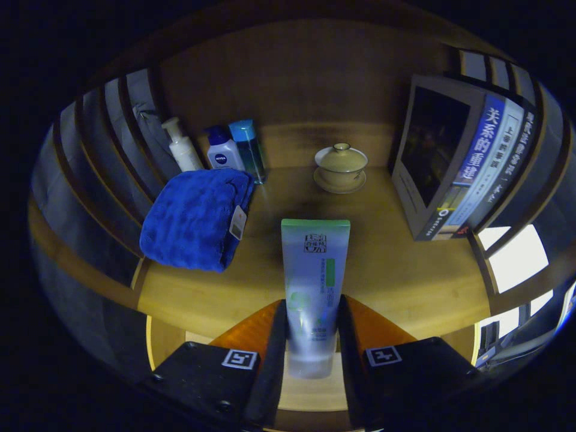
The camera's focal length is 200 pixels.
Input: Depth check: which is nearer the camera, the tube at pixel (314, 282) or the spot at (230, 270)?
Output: Going with the tube at pixel (314, 282).
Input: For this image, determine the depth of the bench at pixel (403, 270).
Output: The bench at pixel (403, 270) sits about 0.224 m away.
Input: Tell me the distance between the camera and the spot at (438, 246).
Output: About 0.236 m.
